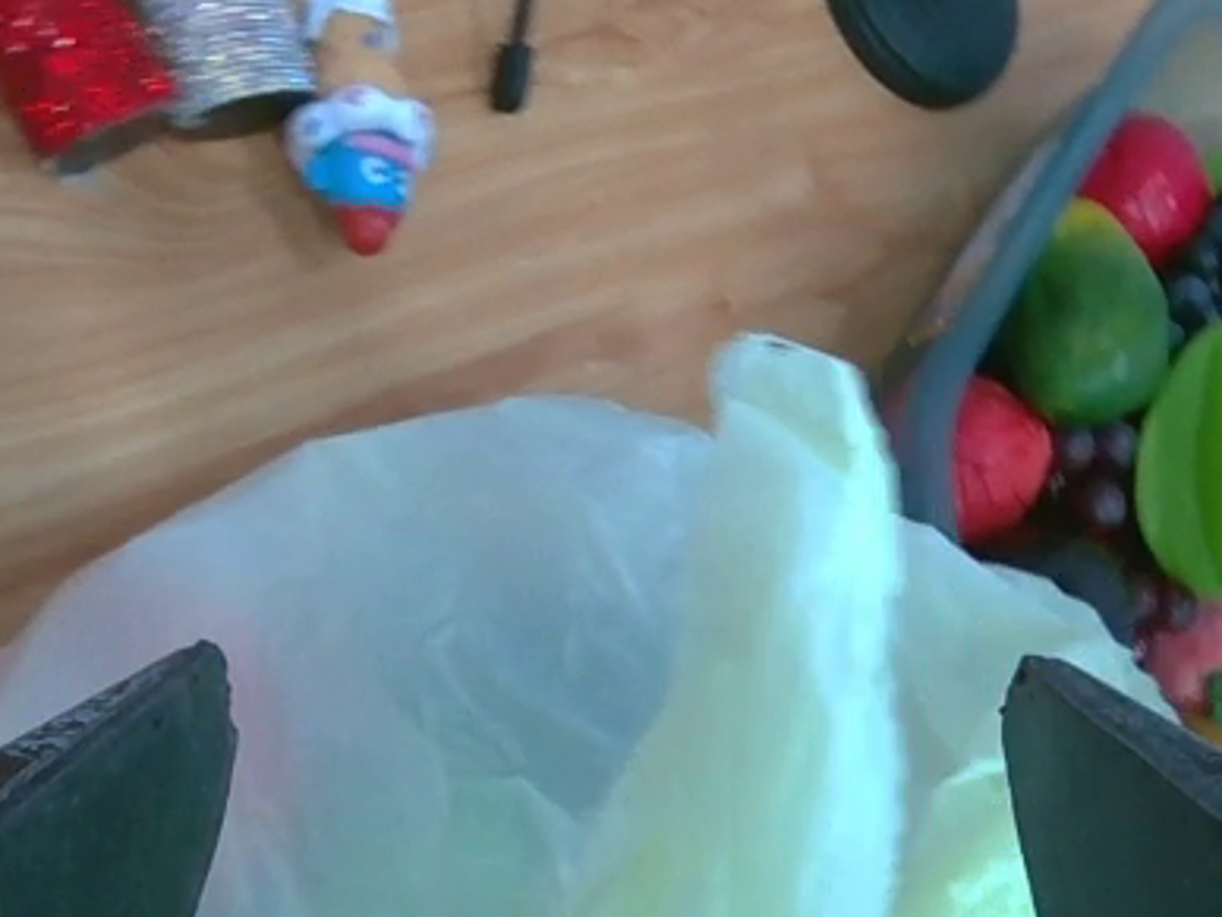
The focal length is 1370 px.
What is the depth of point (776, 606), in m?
0.18
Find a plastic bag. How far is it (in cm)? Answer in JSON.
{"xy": [618, 902], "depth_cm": 18.0}
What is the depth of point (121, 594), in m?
0.29
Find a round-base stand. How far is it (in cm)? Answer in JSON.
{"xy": [924, 26], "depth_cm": 55.6}
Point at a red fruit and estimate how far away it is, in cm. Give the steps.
Location: (999, 423)
Endpoints: (1004, 386), (1004, 534)
Size in pixels = 534 − 386 = 148 px
Actual size ≈ 5.1 cm
Distance from the camera = focal length × actual size / size in pixels = 1370 × 5.1 / 148 = 47.2 cm
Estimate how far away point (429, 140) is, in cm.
39.9
